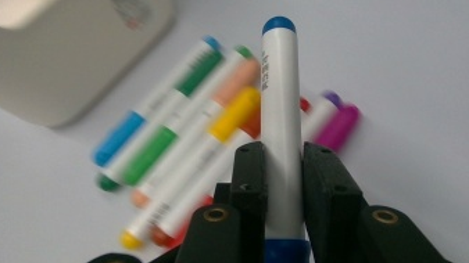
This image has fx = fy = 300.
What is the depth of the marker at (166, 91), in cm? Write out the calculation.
Actual size: about 13.4 cm
Edge pixels: (96, 162), (217, 41)
Size in the image = sqrt((217 - 96)^2 + (162 - 41)^2) = 171 px
Depth = focal length * actual size / size in the image = 300 * 13.4 / 171 = 23.5 cm
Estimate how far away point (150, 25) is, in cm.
26.1
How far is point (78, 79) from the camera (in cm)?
23.5
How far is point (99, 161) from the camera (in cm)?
22.0
